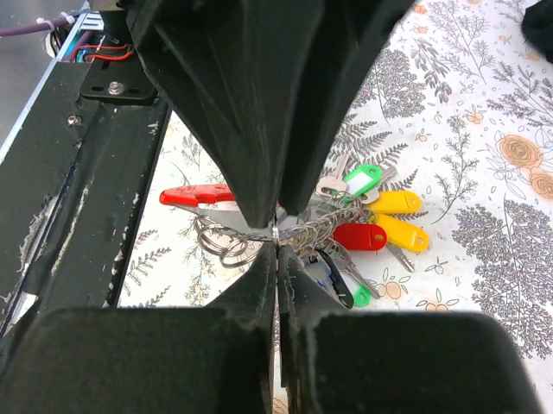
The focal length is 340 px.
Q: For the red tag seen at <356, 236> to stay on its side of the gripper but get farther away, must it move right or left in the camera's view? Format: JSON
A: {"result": "right"}
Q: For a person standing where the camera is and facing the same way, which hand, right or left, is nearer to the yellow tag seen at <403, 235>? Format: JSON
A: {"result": "right"}
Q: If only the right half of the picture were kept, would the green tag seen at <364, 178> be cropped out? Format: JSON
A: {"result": "no"}
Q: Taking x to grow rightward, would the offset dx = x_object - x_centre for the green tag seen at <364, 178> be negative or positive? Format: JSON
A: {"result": "positive"}
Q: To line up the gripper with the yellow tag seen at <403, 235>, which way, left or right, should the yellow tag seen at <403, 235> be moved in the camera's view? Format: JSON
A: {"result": "left"}
